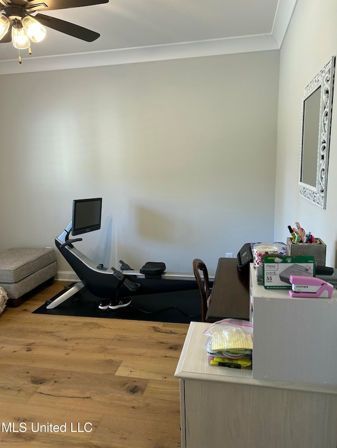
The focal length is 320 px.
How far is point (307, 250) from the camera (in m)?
1.311
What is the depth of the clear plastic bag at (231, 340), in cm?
118.9
